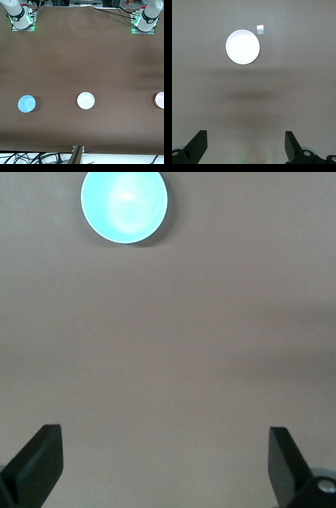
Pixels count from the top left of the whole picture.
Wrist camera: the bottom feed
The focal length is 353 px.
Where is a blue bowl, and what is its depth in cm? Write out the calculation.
Location: (123, 196)
Edges: (81, 199), (168, 199)
Span in the image = 168 - 81 = 87 px
Actual span ≈ 12.2 cm
Depth = focal length · actual span / span in the image = 353 · 12.2 / 87 = 49.5 cm
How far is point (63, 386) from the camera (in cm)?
57.9
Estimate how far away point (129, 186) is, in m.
0.516
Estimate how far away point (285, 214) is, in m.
0.524
